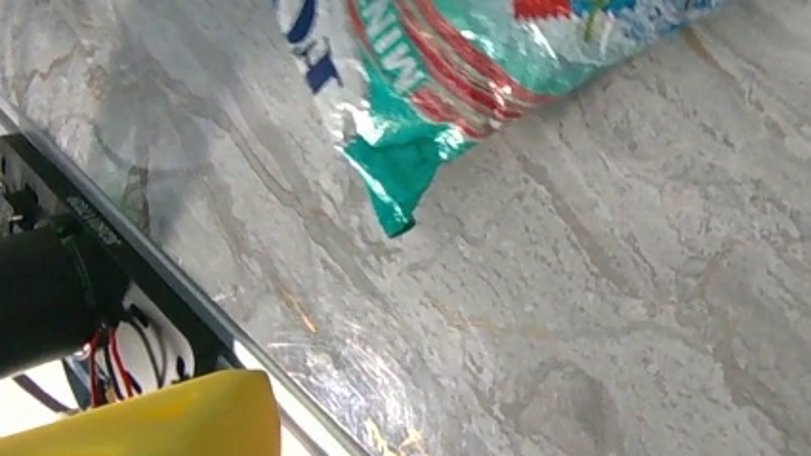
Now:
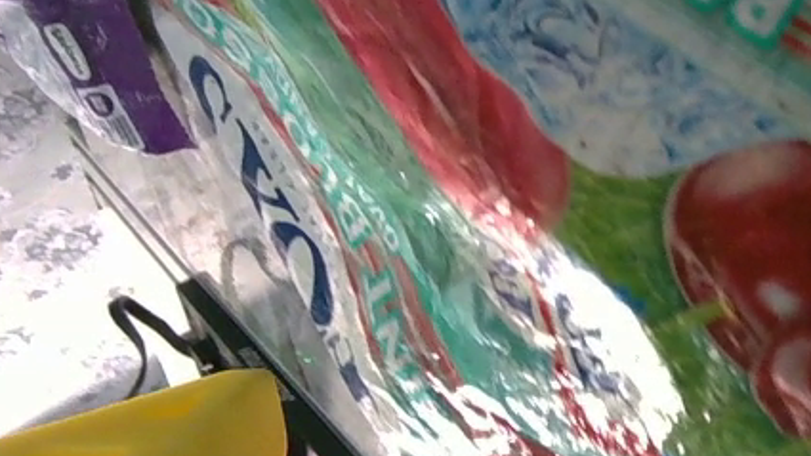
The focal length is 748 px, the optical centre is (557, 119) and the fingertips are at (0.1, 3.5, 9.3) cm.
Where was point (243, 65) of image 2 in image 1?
out of view
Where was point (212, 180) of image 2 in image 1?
[112, 12]
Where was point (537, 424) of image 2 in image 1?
[489, 24]
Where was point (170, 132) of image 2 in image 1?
out of view
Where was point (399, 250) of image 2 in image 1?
out of view
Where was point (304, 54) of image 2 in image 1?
out of view
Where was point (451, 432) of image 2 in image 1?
[415, 76]
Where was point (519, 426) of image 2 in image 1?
[473, 32]
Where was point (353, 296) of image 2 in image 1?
out of view
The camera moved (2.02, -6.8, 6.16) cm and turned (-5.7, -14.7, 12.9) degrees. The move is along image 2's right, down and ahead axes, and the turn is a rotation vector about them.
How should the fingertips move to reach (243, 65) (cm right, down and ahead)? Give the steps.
Same point in image 1: out of view, so can't triangulate
Estimated depth ≈ 11.8 cm
Right of the camera = (x - centre x) × depth / focal length = (243 - 557) × 11.8 / 748 = -5.0 cm
Down from the camera = (y - centre y) × depth / focal length = (65 - 119) × 11.8 / 748 = -0.9 cm
From the fingertips = (right, down, depth) - fingertips = (-5.0, -0.9, 11.8) - (0.1, 3.5, 9.3) = (-5.1, -4.4, 2.5) cm
Between the fingers? no
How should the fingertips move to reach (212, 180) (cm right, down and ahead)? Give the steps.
Same point in image 1: (112, 12)
Lens distortion: small
Without the rotation = (112, 12) rotated by (5.7, 14.7, -12.9) degrees = (318, 24)
Shift in y = 24 - 180 = -156 px
Pixels from centre = 24 - 119 = -95 px
Depth = (focal length × move down - pixels from centre × move ahead) / shift = (748 × (-6.8) - (-95) × 6.16) / (-156) = (-5086.4 - (-585.2)) / (-156) = -4501.2 / (-156) = 28.9 cm
Right of the camera = (x - centre x) × depth / focal length = (212 - 557) × 28.9 / 748 = -13.3 cm
Down from the camera = (y - centre y) × depth / focal length = (180 - 119) × 28.9 / 748 = 2.4 cm
From the fingertips = (right, down, depth) - fingertips = (-13.3, 2.4, 28.9) - (0.1, 3.5, 9.3) = (-13.4, -1.1, 19.6) cm
Between the fingers? no
